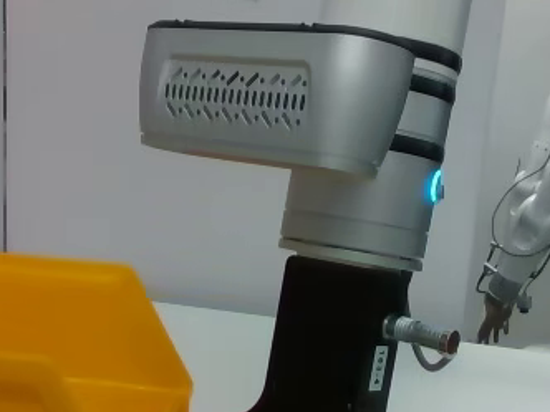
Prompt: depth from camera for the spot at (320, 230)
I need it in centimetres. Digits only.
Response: 37.8

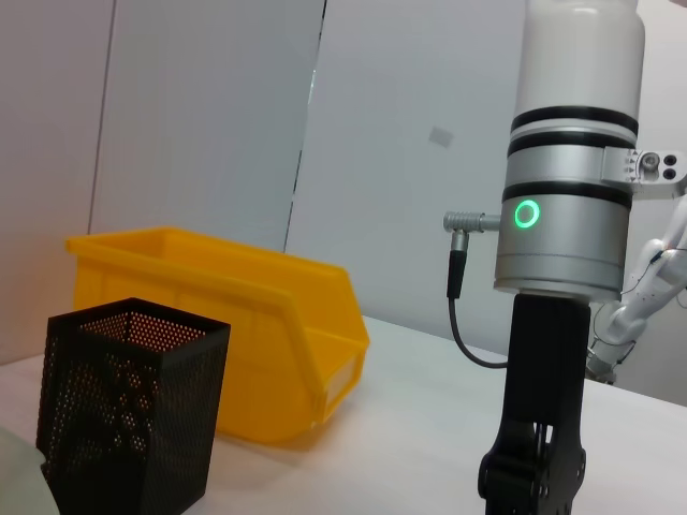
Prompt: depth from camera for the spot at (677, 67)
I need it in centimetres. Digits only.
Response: 224.7

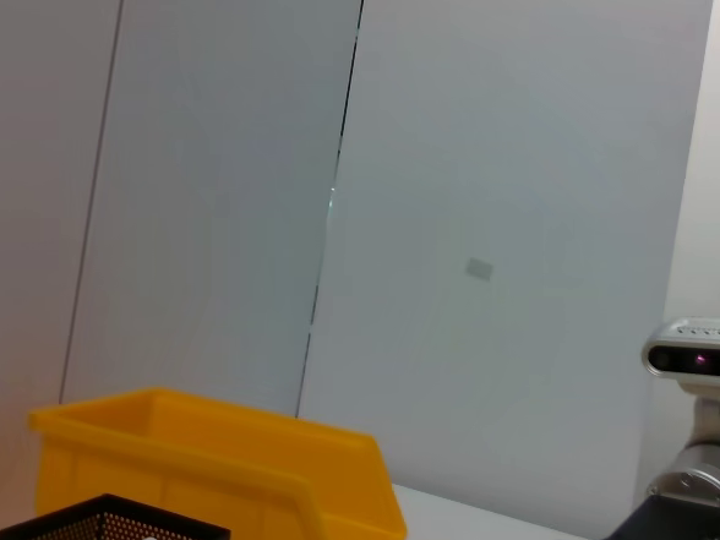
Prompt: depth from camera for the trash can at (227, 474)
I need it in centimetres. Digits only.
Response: 41.7

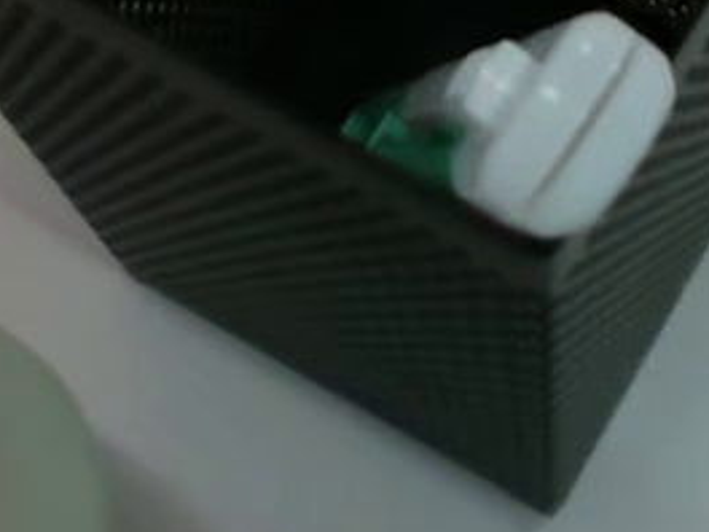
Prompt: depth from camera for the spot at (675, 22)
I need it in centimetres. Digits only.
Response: 23.6

